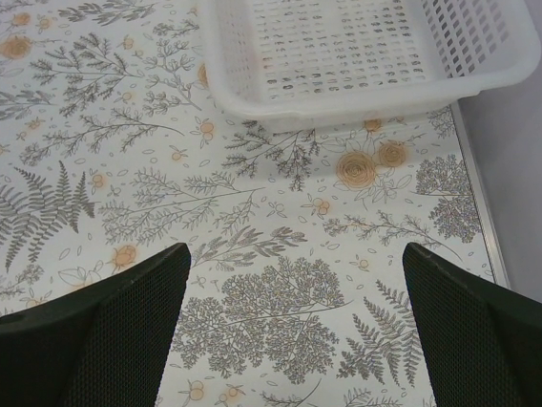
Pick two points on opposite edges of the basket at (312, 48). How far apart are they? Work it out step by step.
Real span ≈ 26.6 cm
Opposite edges: (204, 50), (540, 50)
Span in the image = 540 - 204 = 336 px
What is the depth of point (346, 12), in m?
0.430
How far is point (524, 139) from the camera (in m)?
0.344
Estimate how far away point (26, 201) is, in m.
0.354
